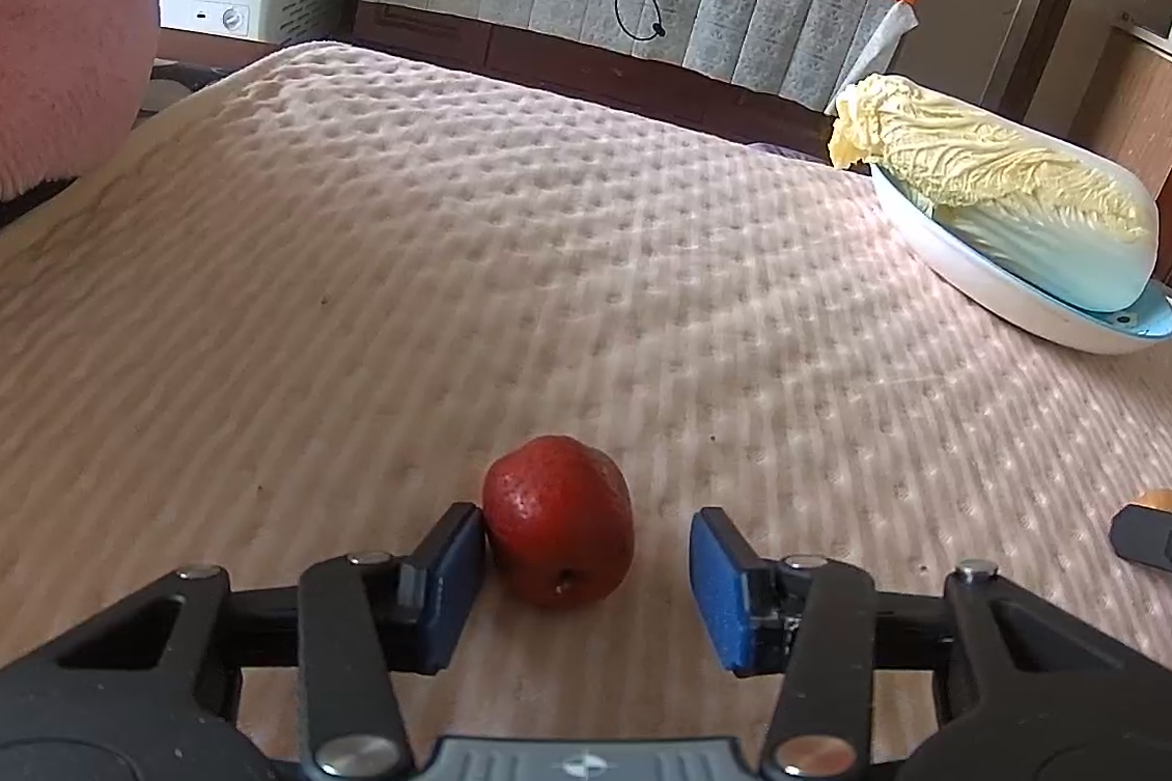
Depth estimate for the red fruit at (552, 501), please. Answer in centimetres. approx. 14.7 cm
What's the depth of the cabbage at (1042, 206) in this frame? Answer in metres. approx. 0.340 m
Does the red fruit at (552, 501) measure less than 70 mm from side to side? yep
